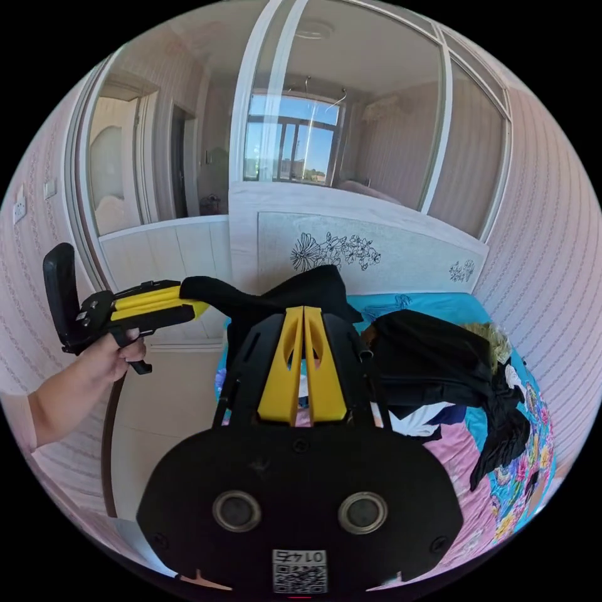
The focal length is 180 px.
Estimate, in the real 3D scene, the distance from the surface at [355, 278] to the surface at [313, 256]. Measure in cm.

approx. 21.4 centimetres

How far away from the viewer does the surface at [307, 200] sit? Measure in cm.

approx. 50.6 centimetres

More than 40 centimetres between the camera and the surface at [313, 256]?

yes

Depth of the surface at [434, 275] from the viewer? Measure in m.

approx. 0.821 metres

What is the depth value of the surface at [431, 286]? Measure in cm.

approx. 86.8 centimetres

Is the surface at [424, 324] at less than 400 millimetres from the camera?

yes

